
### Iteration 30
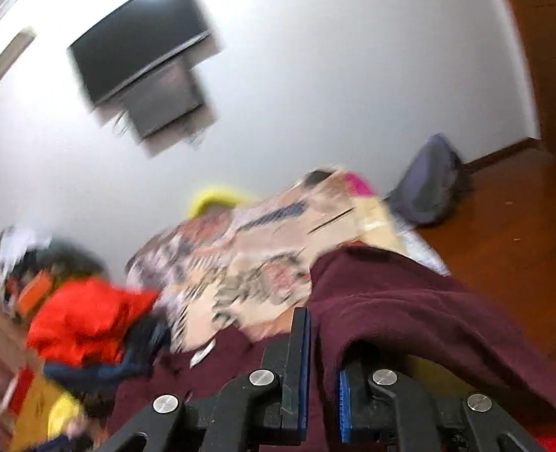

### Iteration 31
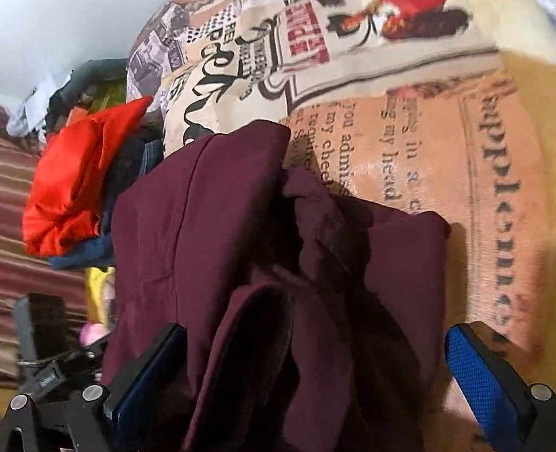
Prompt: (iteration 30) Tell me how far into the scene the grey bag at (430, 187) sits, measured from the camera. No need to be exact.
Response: Estimated at 4 feet.

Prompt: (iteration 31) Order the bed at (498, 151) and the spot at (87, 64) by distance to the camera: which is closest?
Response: It looks like the bed at (498, 151) is nearer.

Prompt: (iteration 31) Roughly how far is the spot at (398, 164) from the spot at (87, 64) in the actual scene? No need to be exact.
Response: ~6 feet

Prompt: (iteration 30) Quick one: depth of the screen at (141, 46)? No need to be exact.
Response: Somewhere near 4 feet.

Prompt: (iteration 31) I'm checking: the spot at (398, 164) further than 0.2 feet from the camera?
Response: Yes

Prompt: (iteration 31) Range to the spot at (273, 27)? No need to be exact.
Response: 1 foot.

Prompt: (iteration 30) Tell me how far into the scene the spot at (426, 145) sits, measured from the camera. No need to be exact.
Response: The depth is 5 feet.

